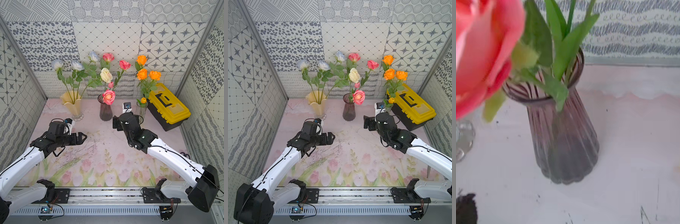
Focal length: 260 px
Question: Find the distance between point (640, 87) and the camera. Measure in metres. Leave out the unit.
Answer: 0.507

Question: Find the distance between point (659, 173) and the camera. Measure in metres. Leave out the unit.
Answer: 0.416

Question: Where along the depth axis is point (597, 166), counting from the camera? Measure in metres. Leave out the unit.
Answer: 0.441

Question: Could you estimate how far point (593, 174) is from the camera? Measure in metres. Leave out the unit.
Answer: 0.435

Question: How far back from the lens is point (646, 208)? Measure in metres. Leave out the unit.
Answer: 0.395

